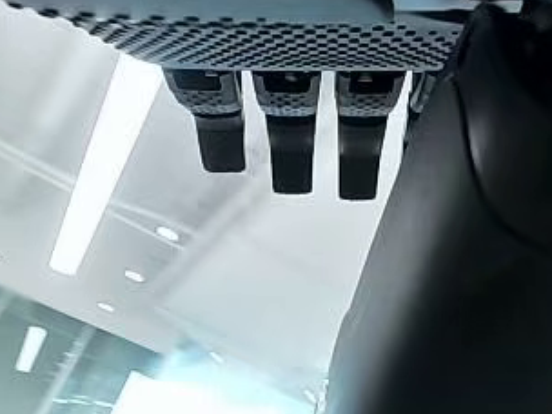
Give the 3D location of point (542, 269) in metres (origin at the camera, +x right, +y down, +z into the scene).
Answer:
(0.031, 0.007, 0.060)

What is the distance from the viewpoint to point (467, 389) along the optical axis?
0.07 metres

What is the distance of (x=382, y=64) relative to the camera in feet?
0.30

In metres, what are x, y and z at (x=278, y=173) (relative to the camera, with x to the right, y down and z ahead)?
(0.001, -0.010, 0.168)

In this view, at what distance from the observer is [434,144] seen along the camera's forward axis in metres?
0.07

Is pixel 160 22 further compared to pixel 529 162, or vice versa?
pixel 160 22

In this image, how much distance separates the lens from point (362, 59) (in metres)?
0.09

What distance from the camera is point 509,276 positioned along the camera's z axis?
2.47 inches

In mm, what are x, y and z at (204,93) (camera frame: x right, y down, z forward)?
(-16, -26, 125)

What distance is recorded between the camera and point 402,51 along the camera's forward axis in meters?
0.09

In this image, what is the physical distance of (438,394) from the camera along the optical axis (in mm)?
73

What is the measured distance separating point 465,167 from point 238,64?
0.167 feet

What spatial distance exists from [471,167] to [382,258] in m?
0.02

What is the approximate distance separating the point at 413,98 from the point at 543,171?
0.263 ft

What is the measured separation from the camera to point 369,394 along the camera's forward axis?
0.08m

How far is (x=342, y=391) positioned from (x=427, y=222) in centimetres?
3.5

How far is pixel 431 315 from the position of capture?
0.07 meters
